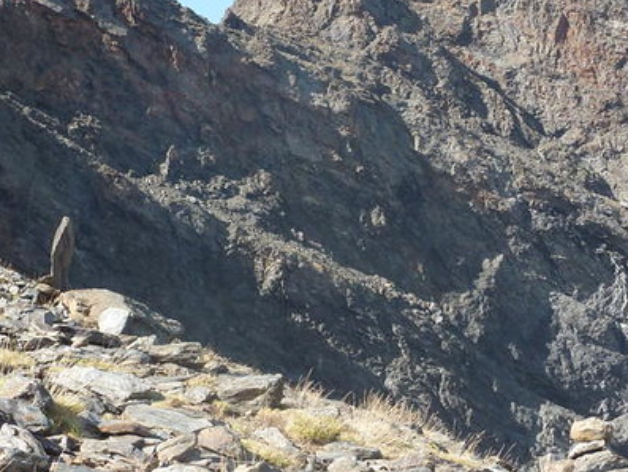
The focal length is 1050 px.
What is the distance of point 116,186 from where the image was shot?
4574 cm

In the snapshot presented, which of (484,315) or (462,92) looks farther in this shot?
(462,92)

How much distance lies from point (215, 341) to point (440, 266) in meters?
20.6

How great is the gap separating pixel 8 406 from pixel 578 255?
5704 centimetres

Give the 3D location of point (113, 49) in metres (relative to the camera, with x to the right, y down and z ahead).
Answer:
(-10.04, -9.31, 52.79)

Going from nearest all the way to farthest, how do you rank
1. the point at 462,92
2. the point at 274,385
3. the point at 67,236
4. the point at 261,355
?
the point at 274,385 < the point at 67,236 < the point at 261,355 < the point at 462,92

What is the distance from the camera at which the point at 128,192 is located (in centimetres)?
4603

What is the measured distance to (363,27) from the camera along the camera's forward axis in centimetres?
7149

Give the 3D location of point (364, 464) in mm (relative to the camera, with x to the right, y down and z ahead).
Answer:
(432, 1941, 8927)

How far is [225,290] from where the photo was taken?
151 feet

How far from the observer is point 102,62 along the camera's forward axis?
5229cm

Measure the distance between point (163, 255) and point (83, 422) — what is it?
36.6 metres

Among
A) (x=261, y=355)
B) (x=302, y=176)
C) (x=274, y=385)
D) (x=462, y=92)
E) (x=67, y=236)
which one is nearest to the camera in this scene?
(x=274, y=385)

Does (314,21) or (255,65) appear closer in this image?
(255,65)

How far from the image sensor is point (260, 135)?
5683cm

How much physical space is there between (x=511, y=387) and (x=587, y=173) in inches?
976

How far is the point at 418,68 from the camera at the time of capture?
70.9 m

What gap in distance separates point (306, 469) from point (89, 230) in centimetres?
3572

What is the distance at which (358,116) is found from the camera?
61.2 meters

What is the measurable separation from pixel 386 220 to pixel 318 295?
11176 millimetres

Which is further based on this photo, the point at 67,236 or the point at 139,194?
the point at 139,194

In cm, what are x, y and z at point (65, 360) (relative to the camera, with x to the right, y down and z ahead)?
(-250, 125, 1073)

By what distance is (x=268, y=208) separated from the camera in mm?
52509
